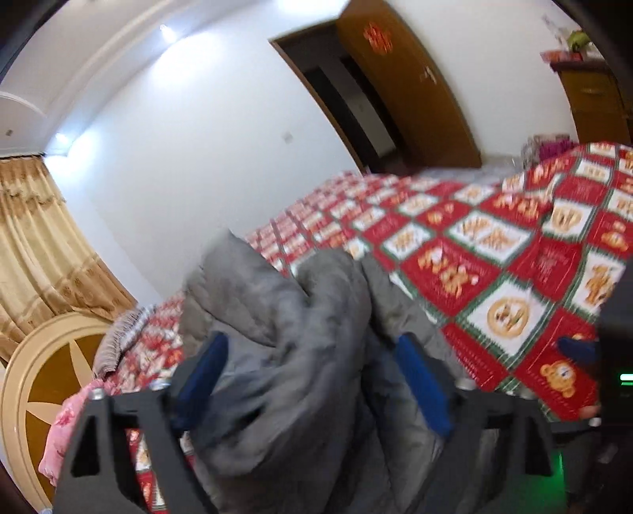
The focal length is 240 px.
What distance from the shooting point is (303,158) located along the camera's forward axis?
2.07 m

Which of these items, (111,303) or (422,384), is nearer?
(422,384)

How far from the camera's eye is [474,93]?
46.18 inches

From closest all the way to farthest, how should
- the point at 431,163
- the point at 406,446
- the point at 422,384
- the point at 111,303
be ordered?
the point at 422,384 < the point at 406,446 < the point at 111,303 < the point at 431,163

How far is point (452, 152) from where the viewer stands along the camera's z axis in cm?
184.1

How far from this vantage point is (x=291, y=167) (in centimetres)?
208.3

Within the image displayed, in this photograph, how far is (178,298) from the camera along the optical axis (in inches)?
47.22

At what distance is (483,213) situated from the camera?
0.32 meters

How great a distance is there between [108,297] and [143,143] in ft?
4.75

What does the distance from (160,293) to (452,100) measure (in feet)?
10.86

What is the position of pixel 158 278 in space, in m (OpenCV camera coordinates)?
(-1.548, 0.087, 2.164)

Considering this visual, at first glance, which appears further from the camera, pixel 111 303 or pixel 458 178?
pixel 458 178

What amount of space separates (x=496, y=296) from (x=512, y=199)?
0.23 m

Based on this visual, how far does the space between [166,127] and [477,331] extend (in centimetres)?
253.3

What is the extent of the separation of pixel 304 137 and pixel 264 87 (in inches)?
25.42

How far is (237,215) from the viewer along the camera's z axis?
2136 millimetres

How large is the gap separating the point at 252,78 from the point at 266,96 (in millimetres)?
253

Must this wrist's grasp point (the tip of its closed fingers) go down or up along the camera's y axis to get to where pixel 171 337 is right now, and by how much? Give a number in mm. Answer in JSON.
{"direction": "down", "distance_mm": 203}

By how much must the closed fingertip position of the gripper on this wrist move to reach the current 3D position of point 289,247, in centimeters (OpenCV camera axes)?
(-6.2, -10.6, 62.5)

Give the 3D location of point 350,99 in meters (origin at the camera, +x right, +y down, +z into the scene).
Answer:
(0.693, -2.835, 3.280)

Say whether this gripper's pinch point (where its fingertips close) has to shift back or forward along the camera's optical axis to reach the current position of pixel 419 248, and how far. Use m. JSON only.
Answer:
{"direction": "forward", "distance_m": 0.235}

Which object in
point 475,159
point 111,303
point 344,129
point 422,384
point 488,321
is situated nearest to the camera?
point 422,384

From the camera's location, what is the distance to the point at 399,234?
1.425ft

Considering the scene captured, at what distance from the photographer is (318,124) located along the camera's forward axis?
198.4cm

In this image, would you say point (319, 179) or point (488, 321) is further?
point (319, 179)

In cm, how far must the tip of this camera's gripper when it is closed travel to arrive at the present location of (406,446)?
12.1

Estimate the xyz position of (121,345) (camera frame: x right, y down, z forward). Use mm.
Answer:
(-1068, 430, 1027)
